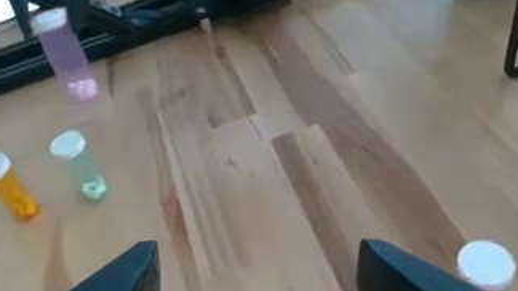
Prompt: If the photo is flipped horizontally, on which side of the white cap located at (486, 266) would the bottle located at (71, 149) appear: right or left?
Response: right

Prompt: If the bottle located at (71, 149) slid sideways at a constant speed, which way, right or left, would get it out of the photo later?
Response: right

Prompt: If this photo were mirrored horizontally, on which side of the white cap located at (486, 266) would the gripper appear, right or left?
Response: right

